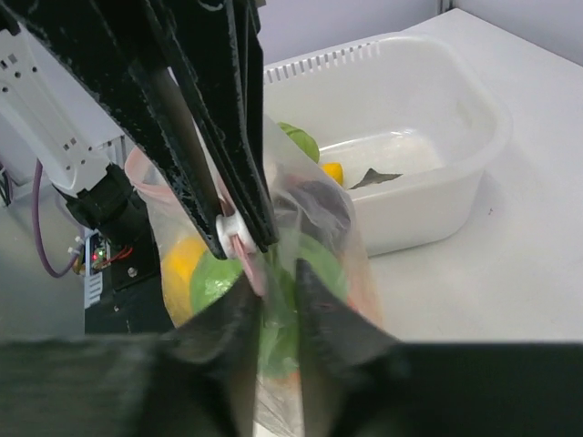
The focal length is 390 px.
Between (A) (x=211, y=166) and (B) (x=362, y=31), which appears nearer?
(A) (x=211, y=166)

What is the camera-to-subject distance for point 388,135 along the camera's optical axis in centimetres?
62.2

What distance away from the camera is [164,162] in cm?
11.0

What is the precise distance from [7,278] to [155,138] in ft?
2.22

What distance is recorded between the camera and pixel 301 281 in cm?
12.0

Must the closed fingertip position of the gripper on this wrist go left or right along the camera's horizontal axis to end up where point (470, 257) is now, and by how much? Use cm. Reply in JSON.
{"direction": "right", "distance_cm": 21.5}

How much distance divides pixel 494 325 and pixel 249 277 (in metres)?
0.38

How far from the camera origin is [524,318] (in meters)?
0.41

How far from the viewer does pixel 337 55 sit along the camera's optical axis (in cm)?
54.3

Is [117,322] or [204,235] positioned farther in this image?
[117,322]

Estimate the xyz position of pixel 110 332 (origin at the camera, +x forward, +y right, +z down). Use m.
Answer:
(0.499, -0.234, 0.148)

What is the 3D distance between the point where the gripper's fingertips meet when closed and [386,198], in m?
0.23

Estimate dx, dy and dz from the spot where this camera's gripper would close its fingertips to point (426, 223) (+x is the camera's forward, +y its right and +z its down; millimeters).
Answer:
(282, 152, -14)

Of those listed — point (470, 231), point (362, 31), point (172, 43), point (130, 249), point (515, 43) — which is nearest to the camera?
point (172, 43)

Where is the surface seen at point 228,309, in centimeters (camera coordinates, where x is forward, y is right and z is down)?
(9.5, -1.5, 2.2)

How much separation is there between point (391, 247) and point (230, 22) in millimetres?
403

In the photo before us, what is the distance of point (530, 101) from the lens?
61.1 cm

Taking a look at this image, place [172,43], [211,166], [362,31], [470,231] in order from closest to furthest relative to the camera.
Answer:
1. [172,43]
2. [211,166]
3. [470,231]
4. [362,31]

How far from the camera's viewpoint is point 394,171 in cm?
57.6

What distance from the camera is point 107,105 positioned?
0.10 meters

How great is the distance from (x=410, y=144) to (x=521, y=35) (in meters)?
0.35

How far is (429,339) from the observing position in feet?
1.36

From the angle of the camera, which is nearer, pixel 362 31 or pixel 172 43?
pixel 172 43

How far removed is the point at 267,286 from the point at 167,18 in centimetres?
8.0

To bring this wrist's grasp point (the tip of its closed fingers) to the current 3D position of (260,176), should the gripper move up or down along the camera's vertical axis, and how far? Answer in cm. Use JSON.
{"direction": "up", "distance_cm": 3.3}

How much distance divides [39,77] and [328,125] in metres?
0.39

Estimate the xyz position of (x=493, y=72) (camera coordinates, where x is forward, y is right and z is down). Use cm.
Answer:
(67.7, 34.4, -25.0)
